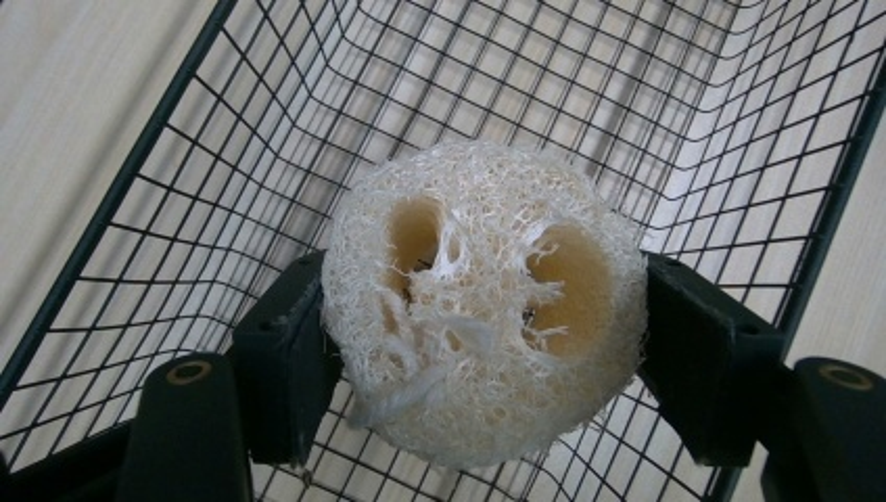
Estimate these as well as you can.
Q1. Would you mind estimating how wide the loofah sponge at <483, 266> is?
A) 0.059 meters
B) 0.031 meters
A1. A)

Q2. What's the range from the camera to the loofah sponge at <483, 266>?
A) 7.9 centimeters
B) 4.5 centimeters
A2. A)

